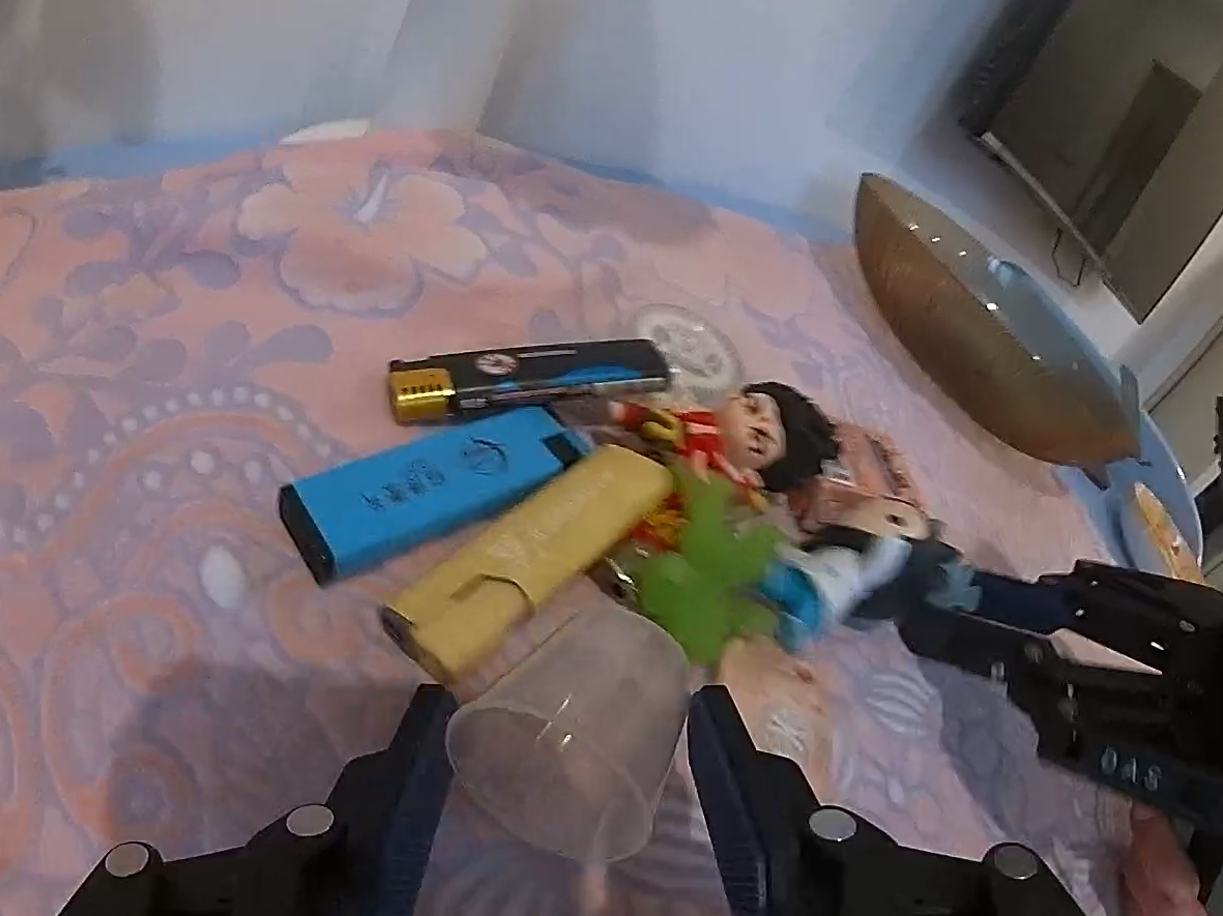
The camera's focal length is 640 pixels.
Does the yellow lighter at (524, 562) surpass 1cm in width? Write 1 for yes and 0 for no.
1
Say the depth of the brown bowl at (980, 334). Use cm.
26.4cm
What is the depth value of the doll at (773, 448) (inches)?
6.8in
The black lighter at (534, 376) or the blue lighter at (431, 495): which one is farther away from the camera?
the black lighter
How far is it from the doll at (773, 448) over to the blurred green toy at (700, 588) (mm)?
50mm
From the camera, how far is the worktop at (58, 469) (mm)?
118mm
